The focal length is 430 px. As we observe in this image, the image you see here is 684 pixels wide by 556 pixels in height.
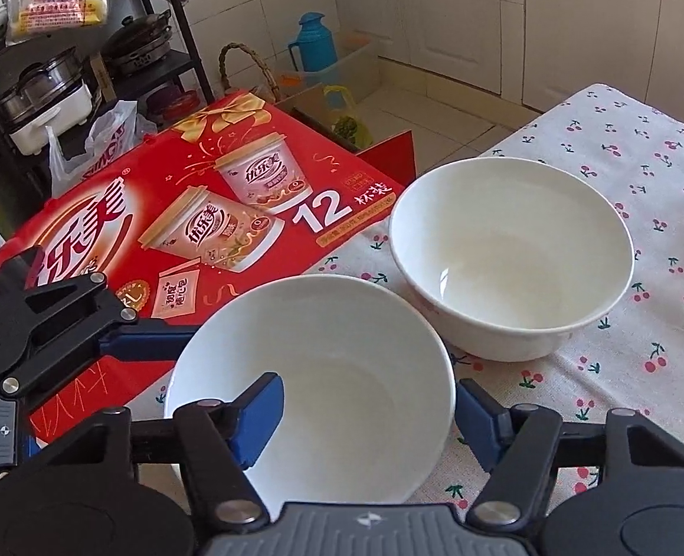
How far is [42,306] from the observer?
168 millimetres

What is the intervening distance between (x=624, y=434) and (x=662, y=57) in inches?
43.28

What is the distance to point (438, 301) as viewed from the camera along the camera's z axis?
15.1cm

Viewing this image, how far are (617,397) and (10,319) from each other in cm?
28.1

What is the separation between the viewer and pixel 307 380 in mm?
173

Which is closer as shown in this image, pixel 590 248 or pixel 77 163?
pixel 590 248

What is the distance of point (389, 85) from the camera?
5.278ft

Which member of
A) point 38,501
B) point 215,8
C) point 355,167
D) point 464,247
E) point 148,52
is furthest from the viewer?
point 215,8

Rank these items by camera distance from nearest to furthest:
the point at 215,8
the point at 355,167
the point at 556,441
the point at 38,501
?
the point at 38,501
the point at 556,441
the point at 355,167
the point at 215,8

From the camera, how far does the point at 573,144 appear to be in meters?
0.306

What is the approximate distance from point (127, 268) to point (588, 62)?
1145 mm

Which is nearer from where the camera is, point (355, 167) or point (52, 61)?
point (355, 167)

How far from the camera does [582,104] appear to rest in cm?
34.4

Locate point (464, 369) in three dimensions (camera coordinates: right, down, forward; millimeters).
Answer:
(59, 44, 205)

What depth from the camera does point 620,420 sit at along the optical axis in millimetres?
78

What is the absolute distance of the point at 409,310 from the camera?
0.501 feet

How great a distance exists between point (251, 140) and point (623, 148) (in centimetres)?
35.4

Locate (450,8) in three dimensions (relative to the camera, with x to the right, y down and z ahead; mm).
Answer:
(327, -850, 1169)

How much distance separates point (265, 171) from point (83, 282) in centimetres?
24.3

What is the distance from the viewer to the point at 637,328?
0.652 feet

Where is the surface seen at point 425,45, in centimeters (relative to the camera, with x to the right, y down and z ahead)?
(28.2, -81.3, 136.4)

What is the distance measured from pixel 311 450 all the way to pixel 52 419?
8.90 inches

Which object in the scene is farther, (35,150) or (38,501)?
(35,150)
